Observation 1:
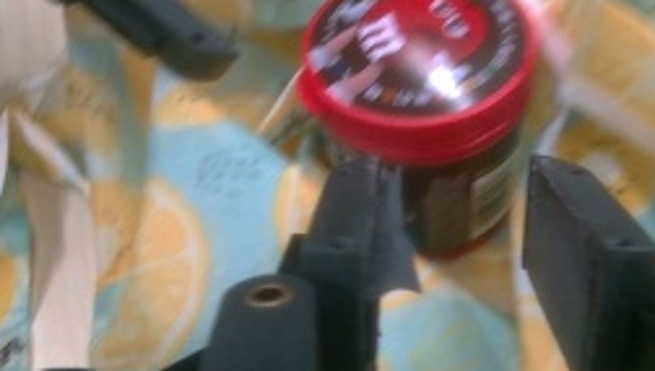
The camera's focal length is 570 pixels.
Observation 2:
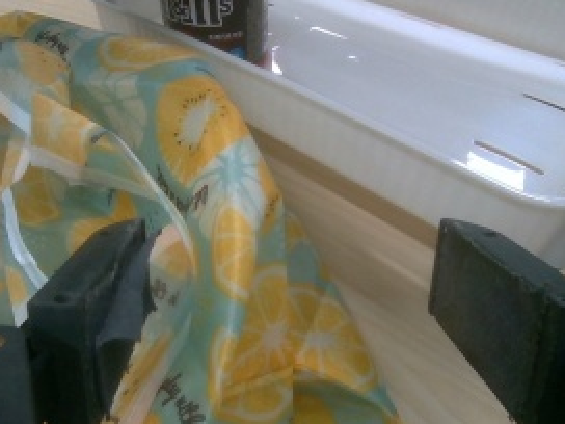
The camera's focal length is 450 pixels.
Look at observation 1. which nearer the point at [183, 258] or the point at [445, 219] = the point at [183, 258]
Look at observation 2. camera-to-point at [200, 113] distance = 15.5 cm
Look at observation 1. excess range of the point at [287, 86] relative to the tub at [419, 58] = 3.3 cm
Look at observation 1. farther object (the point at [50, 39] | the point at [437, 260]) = the point at [50, 39]
